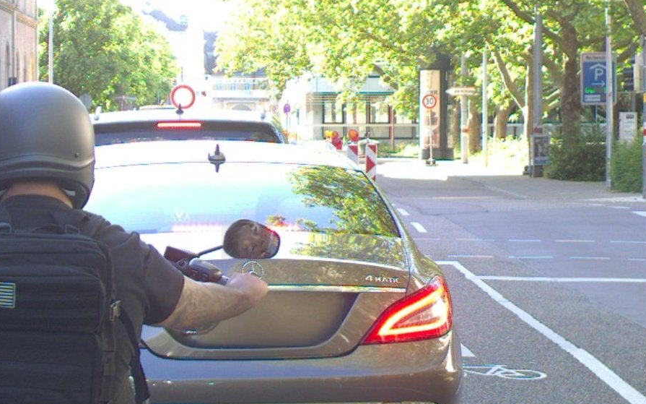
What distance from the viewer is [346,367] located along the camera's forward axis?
30.2 ft

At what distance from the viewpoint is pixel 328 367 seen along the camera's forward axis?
30.1ft

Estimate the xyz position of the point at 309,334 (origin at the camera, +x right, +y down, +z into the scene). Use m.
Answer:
(-0.05, 0.49, 9.19)

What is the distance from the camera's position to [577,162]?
234 feet

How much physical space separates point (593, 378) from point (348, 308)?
6073 millimetres

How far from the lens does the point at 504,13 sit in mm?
74815

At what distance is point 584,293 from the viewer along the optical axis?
23.1 meters

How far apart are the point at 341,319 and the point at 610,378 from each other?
20.4ft

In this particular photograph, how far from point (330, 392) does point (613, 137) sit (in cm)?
6284

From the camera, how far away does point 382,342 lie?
9237mm

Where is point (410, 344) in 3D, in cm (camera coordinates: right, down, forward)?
(33, 53, 924)

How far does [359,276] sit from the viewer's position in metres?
9.25

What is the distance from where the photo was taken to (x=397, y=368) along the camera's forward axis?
919cm

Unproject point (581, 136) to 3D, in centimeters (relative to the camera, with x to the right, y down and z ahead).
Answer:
(758, -188, 7261)

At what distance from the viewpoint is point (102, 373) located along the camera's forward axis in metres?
4.89

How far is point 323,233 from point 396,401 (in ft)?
3.34
